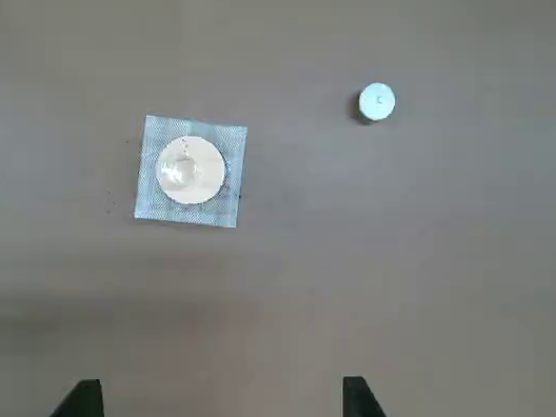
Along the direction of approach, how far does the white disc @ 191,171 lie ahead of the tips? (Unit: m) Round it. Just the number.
0.35

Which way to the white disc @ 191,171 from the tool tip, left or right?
left

